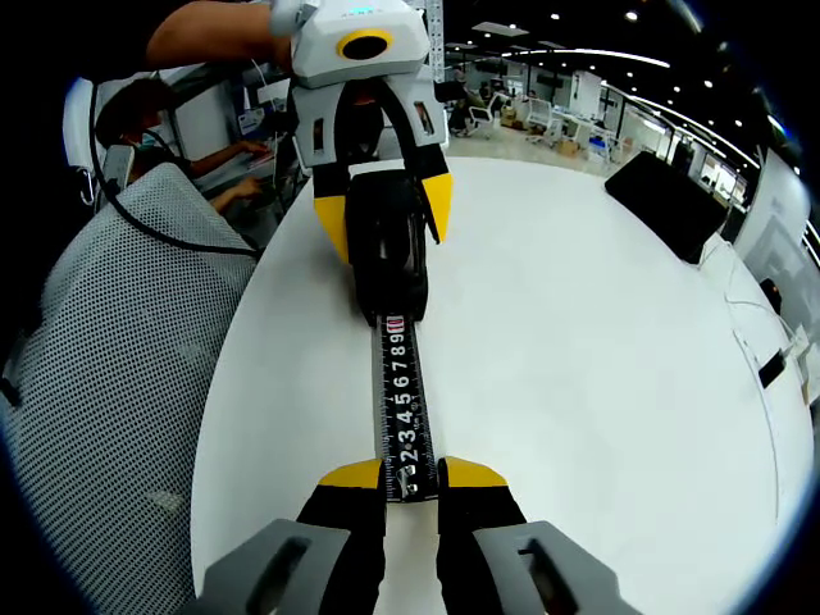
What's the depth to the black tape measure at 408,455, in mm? 116 millimetres.
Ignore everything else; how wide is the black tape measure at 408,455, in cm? roughly 2.3 centimetres
